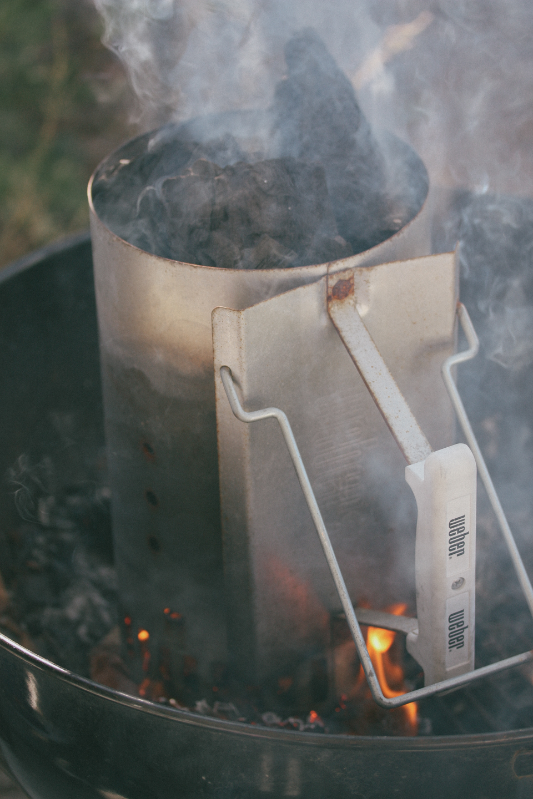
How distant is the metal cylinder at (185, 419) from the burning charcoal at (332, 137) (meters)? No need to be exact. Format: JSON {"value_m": 0.18}
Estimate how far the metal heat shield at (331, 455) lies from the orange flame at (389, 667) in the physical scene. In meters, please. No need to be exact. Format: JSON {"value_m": 0.15}
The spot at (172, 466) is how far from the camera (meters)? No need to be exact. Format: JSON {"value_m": 0.70}
